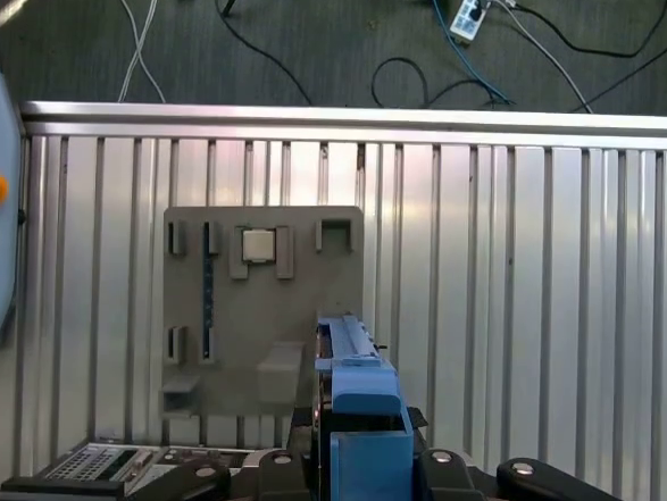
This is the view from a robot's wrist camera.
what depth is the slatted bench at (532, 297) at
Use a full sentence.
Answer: The z-distance from the camera to the slatted bench at (532, 297) is 0.481 metres.
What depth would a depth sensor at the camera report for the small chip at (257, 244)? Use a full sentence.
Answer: The distance between the camera and the small chip at (257, 244) comes out to 0.460 metres.
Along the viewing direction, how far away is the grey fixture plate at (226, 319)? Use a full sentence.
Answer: From the viewpoint of this photo, the grey fixture plate at (226, 319) is 0.466 metres away.
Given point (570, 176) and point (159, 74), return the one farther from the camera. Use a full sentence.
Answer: Of the two, point (570, 176) and point (159, 74), the farther is point (159, 74).
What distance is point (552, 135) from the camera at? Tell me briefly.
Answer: Point (552, 135) is at a depth of 0.485 metres.
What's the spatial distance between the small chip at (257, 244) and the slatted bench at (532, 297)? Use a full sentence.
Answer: The slatted bench at (532, 297) lies at a distance from the small chip at (257, 244) of about 0.295 metres.
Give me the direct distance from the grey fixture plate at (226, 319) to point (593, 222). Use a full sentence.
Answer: The 3D distance between the grey fixture plate at (226, 319) and point (593, 222) comes to 0.402 metres.
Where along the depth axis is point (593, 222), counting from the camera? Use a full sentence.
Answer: As far as I can tell, point (593, 222) is 0.483 metres from the camera.
